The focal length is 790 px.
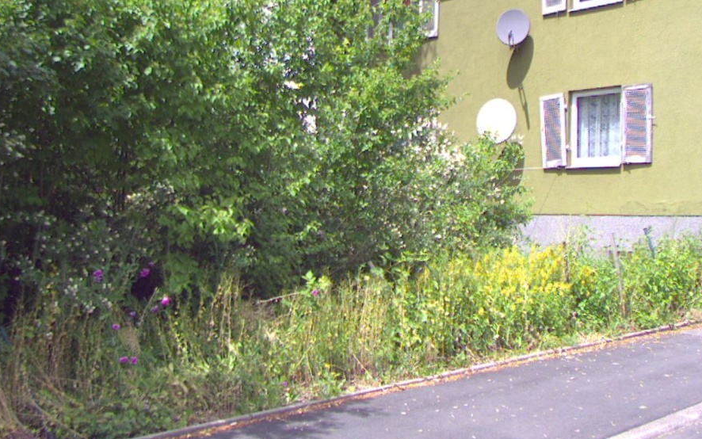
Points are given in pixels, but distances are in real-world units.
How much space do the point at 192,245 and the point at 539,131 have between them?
9724 mm

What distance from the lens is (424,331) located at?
24.5 feet

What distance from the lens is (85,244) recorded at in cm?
594

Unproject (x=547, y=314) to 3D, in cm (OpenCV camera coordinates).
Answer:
(209, 99, 881)

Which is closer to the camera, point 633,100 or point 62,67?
point 62,67

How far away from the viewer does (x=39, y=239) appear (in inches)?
266

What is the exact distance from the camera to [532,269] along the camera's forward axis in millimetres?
8891

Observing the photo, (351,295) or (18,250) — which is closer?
(18,250)

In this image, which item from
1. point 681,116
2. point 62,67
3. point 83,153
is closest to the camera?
point 62,67

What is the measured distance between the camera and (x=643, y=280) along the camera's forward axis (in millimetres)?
10571

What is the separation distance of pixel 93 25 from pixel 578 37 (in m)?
11.0

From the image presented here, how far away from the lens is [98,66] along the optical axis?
5.62 metres

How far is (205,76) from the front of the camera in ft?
21.5

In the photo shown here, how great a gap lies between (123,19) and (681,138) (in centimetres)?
1007

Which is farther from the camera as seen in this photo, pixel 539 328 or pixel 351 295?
pixel 539 328

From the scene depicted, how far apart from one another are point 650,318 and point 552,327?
74.0 inches

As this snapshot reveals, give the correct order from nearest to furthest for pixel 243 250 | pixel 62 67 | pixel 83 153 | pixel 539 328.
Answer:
pixel 62 67 < pixel 83 153 < pixel 243 250 < pixel 539 328

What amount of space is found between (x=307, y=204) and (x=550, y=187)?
763cm

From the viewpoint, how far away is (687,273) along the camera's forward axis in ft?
37.5

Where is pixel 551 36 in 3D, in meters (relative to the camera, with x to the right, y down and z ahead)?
(3.65, -3.25, 15.02)

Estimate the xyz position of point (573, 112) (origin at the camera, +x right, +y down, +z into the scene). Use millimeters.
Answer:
(3954, -1868, 14777)

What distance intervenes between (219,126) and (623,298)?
555 cm

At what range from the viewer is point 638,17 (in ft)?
45.7
